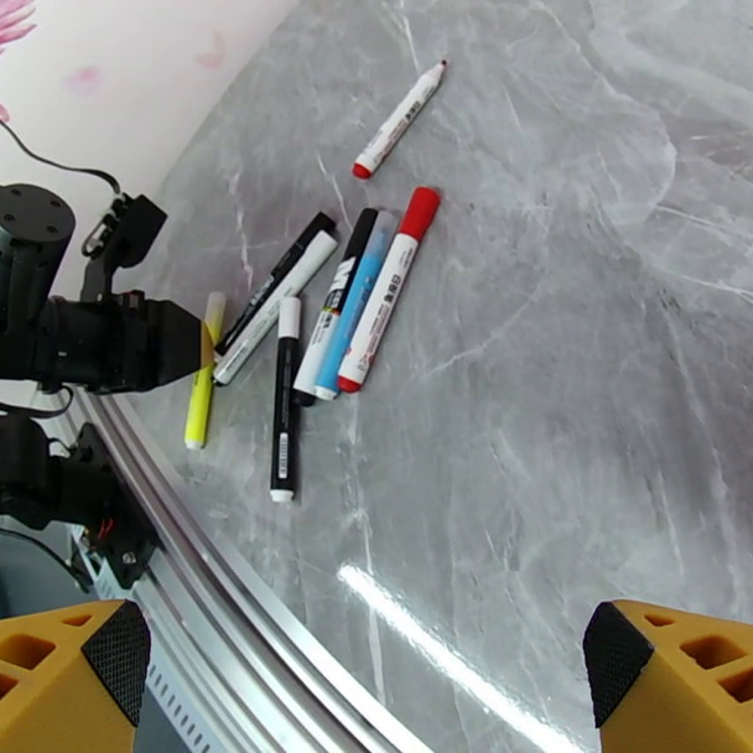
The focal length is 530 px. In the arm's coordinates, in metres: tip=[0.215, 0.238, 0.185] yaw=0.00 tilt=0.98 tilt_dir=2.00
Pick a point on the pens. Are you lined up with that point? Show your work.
Pens: at (337, 311)
Spot straight below the gripper: (561, 590)
Error right in the picture ~ -0.125 m
Error up in the picture ~ 0.182 m
Picture right, in the arm's axes = (cos(yaw), sin(yaw)) = (cos(0.00), sin(0.00)) = (1.000, 0.000)
Picture up, in the arm's axes = (-sin(yaw), cos(yaw)) = (0.000, 1.000)
Move = error right * picture right + error up * picture up = -0.125 * (1.000, 0.000) + 0.182 * (0.000, 1.000) = (-0.125, 0.182) m
New position = tip + move = (0.215, 0.238) + (-0.125, 0.182) = (0.090, 0.420) m
Length of the move = sqrt((-0.125)**2 + 0.182**2) = 0.221 m
Lined up (within 0.02 m)? 0.221 >= 0.02, so no
